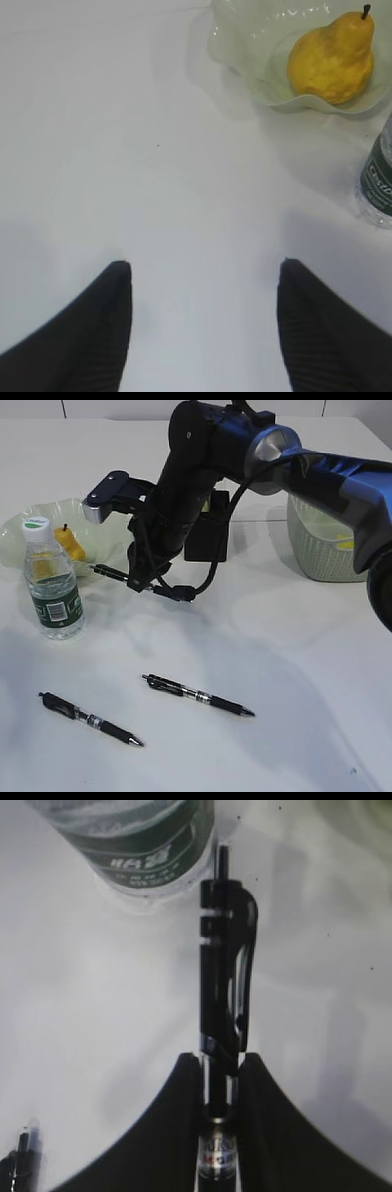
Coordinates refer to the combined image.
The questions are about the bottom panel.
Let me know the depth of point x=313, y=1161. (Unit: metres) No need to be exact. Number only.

0.07

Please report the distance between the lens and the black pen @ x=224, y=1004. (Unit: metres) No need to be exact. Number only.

0.11

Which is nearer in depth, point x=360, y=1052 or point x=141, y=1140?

point x=141, y=1140

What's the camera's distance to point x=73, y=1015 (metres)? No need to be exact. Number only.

0.21

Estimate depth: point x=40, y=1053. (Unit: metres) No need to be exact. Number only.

0.21

